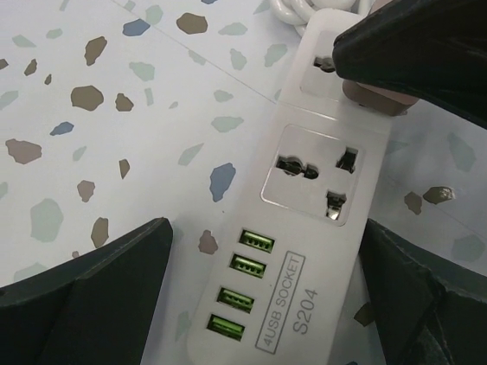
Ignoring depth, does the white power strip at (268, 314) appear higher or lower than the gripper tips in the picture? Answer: lower
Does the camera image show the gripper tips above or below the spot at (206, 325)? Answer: above
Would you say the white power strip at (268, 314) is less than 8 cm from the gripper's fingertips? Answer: yes
